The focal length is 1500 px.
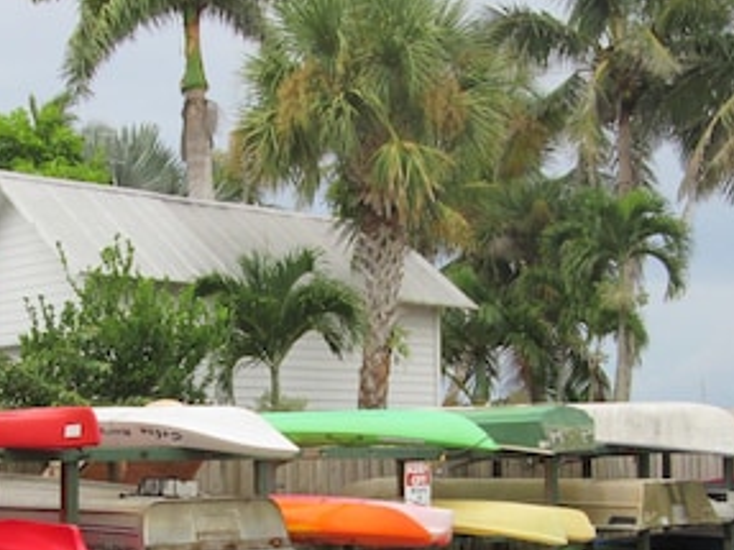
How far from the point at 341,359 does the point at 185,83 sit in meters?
5.32

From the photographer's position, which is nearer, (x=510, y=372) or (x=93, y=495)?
(x=93, y=495)

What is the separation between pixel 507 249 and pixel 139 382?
15.0 meters

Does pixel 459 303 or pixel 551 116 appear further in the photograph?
pixel 551 116

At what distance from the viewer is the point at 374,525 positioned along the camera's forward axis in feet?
40.1

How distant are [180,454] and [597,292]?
1595 cm

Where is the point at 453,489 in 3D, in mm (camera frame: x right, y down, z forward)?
(910, 2245, 15560)

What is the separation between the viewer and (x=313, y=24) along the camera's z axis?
19.4 meters

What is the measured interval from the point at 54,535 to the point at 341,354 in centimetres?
1152

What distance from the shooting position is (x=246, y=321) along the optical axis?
19206 mm

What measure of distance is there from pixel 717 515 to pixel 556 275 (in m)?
12.2

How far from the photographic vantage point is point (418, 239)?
21.6 metres

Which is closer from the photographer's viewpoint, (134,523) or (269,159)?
(134,523)

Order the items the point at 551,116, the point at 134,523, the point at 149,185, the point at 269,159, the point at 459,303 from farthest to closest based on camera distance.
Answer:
1. the point at 149,185
2. the point at 551,116
3. the point at 459,303
4. the point at 269,159
5. the point at 134,523

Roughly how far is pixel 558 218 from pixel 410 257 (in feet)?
17.8

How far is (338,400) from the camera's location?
2270 cm

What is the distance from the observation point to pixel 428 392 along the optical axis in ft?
78.2

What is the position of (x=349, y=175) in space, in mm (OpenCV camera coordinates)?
(-239, -1359, 20430)

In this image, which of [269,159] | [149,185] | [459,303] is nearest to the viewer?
[269,159]

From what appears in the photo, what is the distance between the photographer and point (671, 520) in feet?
47.6

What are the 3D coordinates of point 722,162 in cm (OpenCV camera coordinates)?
(637, -202, 2662)

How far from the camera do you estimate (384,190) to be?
19703 millimetres

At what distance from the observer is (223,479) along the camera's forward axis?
48.3ft
